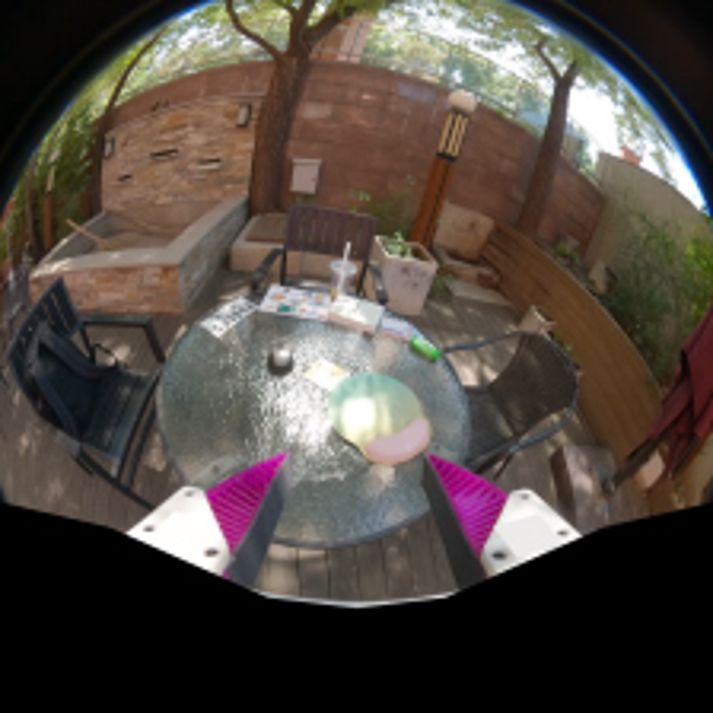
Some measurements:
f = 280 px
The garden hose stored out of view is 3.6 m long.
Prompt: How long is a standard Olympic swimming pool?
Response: A standard Olympic swimming pool is 50 metres long.

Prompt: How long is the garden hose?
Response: The garden hose is 3.6 m long.

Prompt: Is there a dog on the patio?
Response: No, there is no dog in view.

Prompt: Find the distance between the point at column 179, row 329 and the camera. (in m)
Response: 1.63 meters

Prompt: Depth to the white planter near column 409, row 278, please. (in m)
Response: 2.08 meters

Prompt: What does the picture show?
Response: A fisheye view of an outdoor patio with a round glass table, chairs, trees and a wall, with a gripper's pink fingers in front.

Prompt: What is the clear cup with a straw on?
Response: The glass table.

Prompt: The stone bench near column 160, row 256 is less than 2.4 meters from camera, true? (yes/no)
Response: Yes

Prompt: Give me the depth of the point at column 561, row 195. (in m)
Response: 2.93 meters

